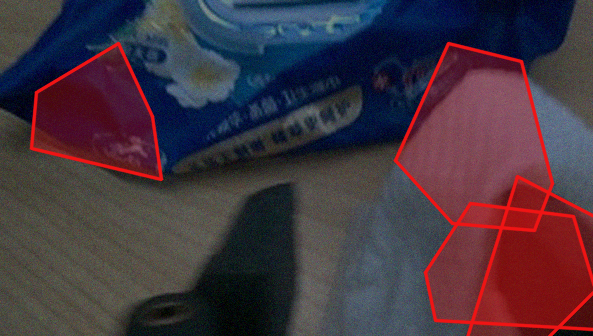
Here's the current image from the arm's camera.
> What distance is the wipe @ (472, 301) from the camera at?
~8.3 cm.
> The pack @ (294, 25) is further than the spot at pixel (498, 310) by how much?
~9.4 cm.
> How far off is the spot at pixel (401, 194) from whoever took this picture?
~10.4 cm.
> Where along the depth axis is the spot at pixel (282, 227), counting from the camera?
~8.5 cm.
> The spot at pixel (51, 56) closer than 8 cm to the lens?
No.
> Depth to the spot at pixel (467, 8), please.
~14.0 cm.
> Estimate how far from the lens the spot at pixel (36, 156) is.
~20.1 cm.
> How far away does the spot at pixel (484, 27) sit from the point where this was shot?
~14.5 cm.
